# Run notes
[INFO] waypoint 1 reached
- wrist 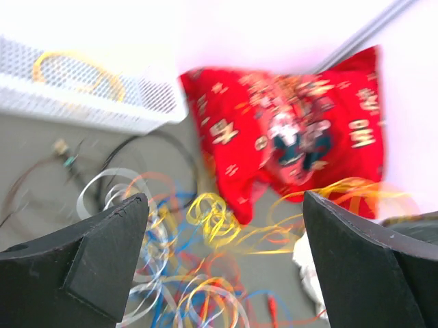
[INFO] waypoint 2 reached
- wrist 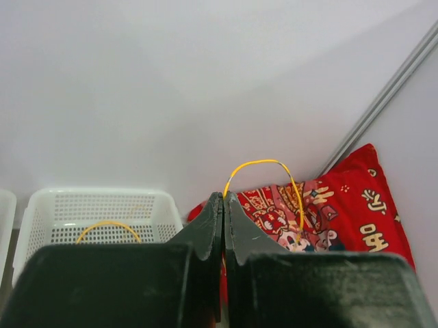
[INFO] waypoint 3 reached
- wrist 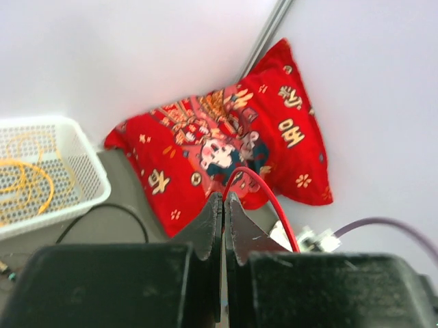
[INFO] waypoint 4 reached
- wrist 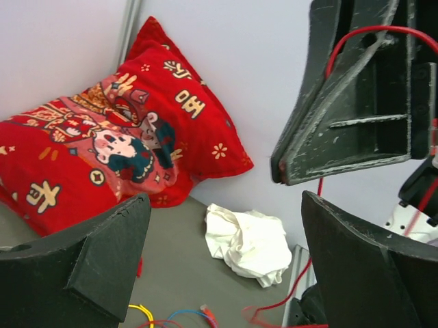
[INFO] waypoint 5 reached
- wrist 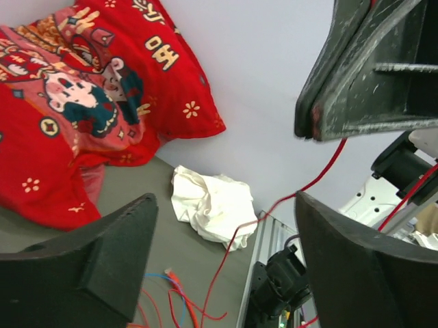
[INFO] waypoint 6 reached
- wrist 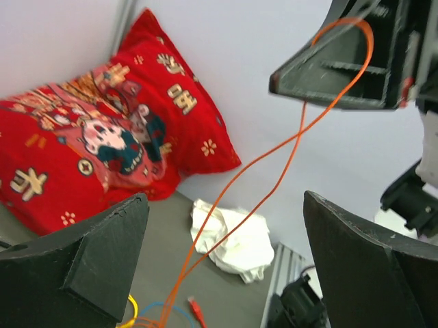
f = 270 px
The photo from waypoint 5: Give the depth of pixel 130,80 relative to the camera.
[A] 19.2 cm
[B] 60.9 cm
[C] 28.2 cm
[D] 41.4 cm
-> [B]
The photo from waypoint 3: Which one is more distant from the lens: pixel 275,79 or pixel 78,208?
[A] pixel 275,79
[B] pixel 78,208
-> [A]
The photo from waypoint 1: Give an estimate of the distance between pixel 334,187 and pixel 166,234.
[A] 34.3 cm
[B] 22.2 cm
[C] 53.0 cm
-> [C]
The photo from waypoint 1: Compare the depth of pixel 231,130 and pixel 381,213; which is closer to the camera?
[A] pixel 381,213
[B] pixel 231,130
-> [B]
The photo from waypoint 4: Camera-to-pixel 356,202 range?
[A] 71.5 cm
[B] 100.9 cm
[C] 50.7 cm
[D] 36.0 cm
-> [A]
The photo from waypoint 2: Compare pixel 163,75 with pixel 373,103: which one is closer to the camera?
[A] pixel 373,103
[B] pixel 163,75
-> [B]
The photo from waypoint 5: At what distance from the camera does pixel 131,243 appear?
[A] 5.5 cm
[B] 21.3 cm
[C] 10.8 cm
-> [C]
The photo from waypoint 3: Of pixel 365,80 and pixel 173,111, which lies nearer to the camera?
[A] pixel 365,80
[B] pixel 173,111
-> [A]
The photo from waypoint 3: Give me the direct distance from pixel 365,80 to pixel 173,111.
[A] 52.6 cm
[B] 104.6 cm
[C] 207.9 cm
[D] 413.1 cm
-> [A]
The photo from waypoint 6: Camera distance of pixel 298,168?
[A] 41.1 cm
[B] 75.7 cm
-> [B]
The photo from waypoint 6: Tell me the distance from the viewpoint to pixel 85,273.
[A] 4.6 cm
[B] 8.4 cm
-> [B]
